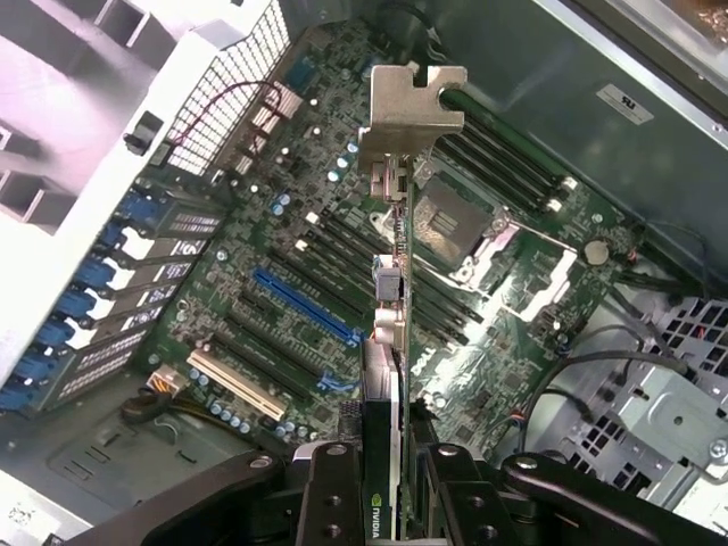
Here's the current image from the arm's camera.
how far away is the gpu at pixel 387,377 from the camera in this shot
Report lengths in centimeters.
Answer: 14.4cm
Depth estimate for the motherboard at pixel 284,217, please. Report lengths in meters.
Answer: 0.349m
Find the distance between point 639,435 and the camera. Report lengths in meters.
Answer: 0.287m
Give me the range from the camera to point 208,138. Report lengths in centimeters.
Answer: 28.2cm
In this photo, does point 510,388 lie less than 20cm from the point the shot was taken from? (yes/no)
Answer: no
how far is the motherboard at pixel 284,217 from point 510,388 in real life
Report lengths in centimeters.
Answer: 22.8cm
